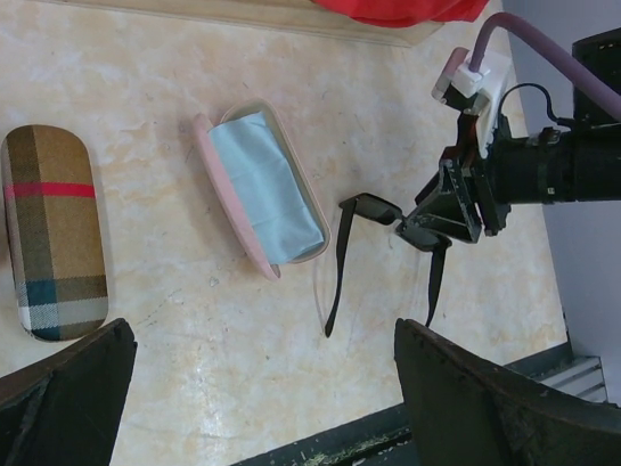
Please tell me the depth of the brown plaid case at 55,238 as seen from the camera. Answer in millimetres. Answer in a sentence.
The z-distance from the camera to the brown plaid case at 55,238 is 311 mm.
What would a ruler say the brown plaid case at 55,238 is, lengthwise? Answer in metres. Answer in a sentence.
Taking its longest dimension, the brown plaid case at 55,238 measures about 0.156 m.
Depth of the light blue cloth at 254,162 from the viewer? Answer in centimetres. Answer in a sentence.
From the viewpoint of this photo, the light blue cloth at 254,162 is 42.2 cm away.
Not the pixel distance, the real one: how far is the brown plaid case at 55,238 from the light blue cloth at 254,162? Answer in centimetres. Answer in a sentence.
distance from the brown plaid case at 55,238 to the light blue cloth at 254,162 is roughly 19.5 cm
